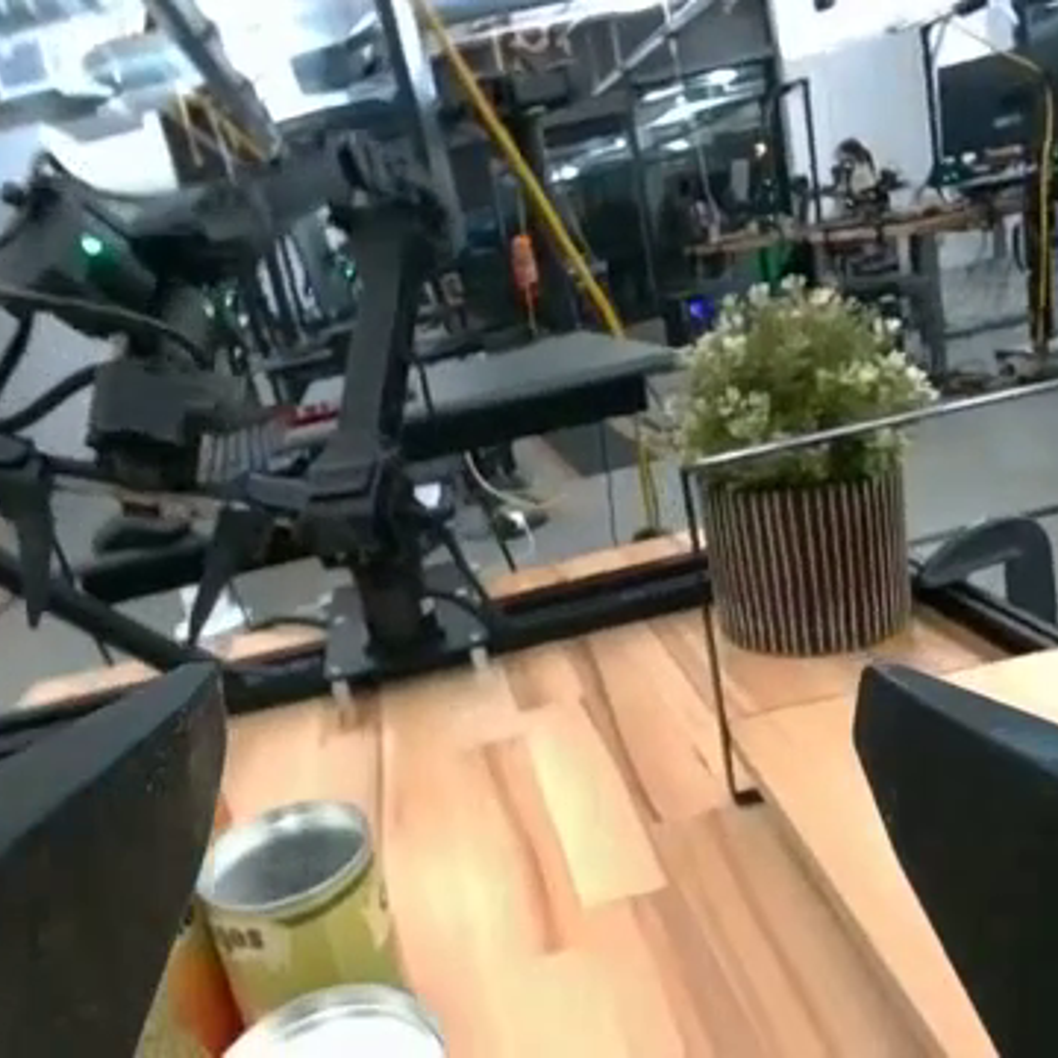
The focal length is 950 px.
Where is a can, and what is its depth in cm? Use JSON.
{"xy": [292, 894], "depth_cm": 35.5}
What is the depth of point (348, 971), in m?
0.341
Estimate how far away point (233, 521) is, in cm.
54.3
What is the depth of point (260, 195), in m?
0.616
